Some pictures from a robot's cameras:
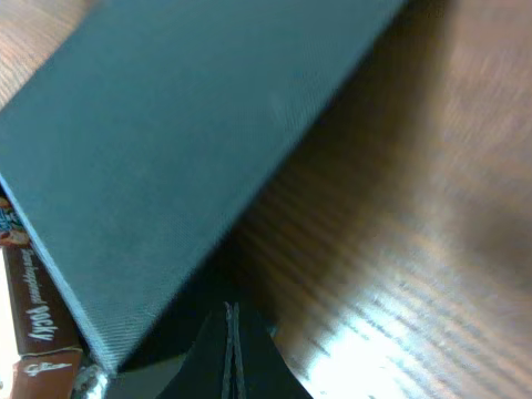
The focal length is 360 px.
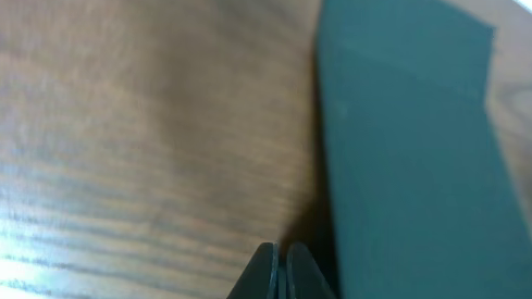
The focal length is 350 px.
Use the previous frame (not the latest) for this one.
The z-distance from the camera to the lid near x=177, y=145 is 123 mm.
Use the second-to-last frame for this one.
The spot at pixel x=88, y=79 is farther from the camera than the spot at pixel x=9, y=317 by 39 mm.
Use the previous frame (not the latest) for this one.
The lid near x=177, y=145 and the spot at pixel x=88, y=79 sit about 89 mm from each other.
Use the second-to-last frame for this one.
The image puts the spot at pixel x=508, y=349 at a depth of 111 mm.
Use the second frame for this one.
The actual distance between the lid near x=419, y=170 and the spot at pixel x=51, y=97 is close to 230 mm.
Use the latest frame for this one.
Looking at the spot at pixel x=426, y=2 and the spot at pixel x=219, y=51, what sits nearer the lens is the spot at pixel x=219, y=51.
